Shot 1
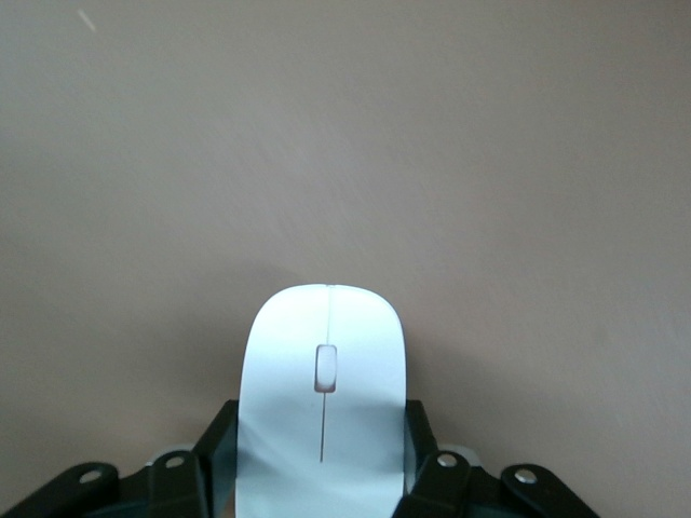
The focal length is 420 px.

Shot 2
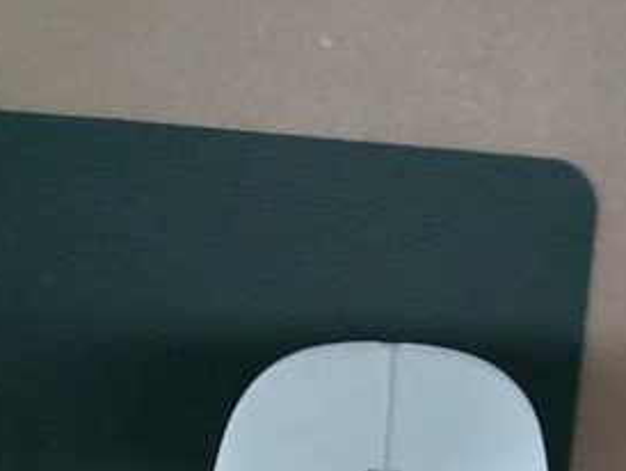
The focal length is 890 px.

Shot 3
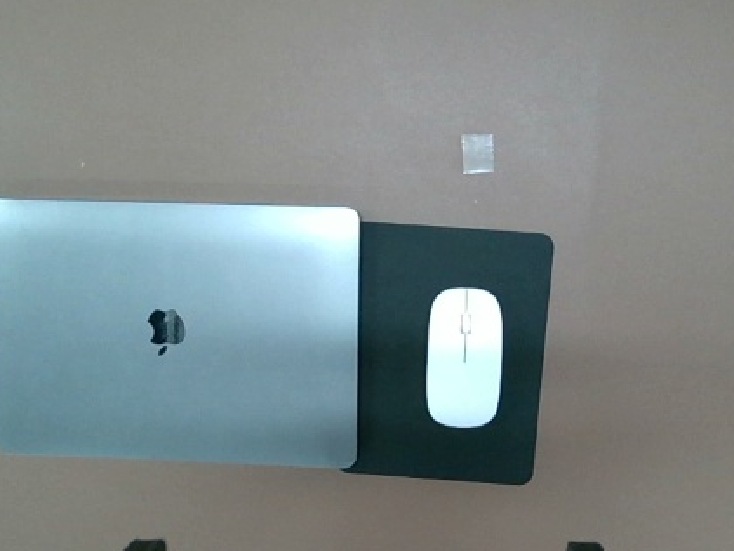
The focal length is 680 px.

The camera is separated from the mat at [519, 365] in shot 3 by 0.53 m.
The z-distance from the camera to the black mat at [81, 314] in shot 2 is 0.20 m.
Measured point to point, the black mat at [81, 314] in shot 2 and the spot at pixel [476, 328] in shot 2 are 0.09 m apart.
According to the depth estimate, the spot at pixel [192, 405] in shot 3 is 0.55 m from the camera.
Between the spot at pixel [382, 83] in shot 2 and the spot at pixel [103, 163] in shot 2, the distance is 0.06 m.
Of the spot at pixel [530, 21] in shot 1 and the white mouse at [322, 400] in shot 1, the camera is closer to the white mouse at [322, 400] in shot 1.
